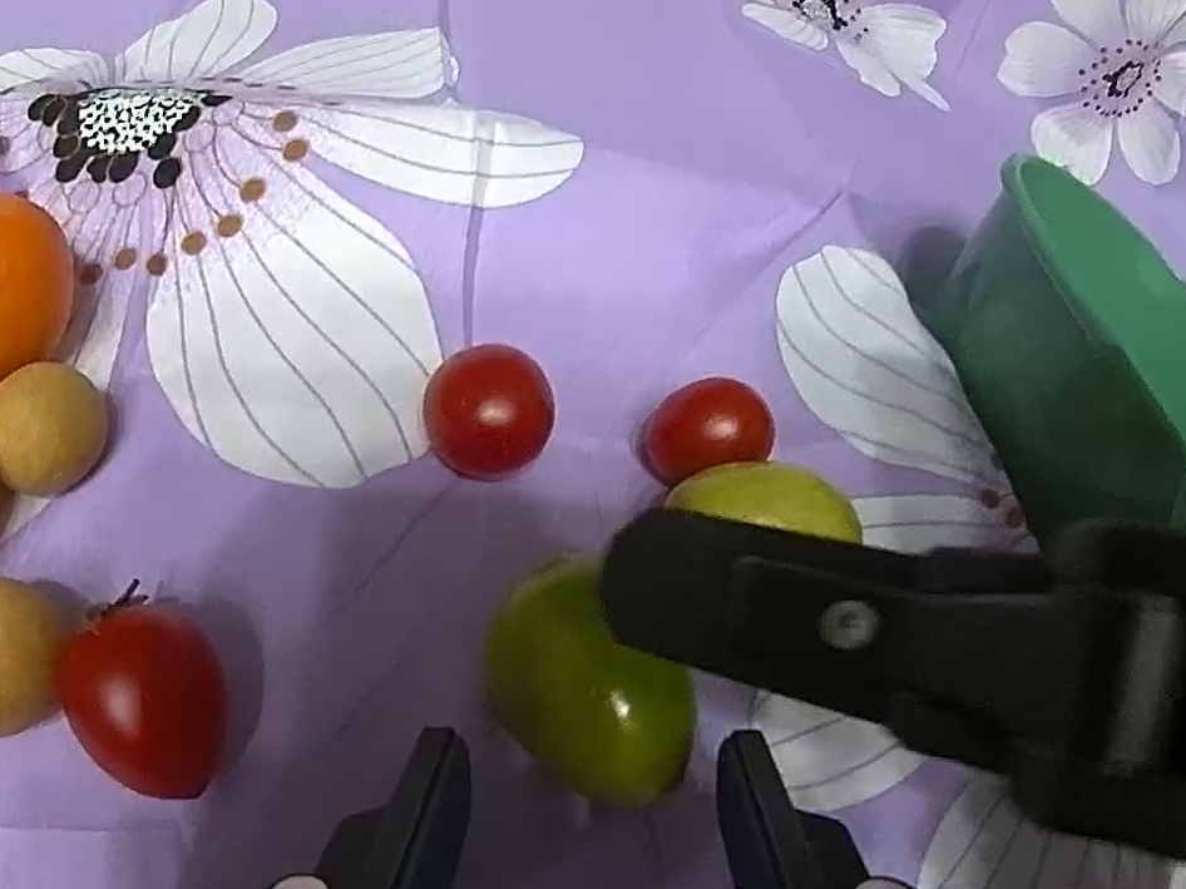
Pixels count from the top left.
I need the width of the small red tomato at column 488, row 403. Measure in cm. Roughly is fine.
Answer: 3 centimeters
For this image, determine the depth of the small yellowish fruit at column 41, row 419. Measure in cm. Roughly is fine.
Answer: 11 centimeters
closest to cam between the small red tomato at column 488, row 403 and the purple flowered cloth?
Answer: the small red tomato
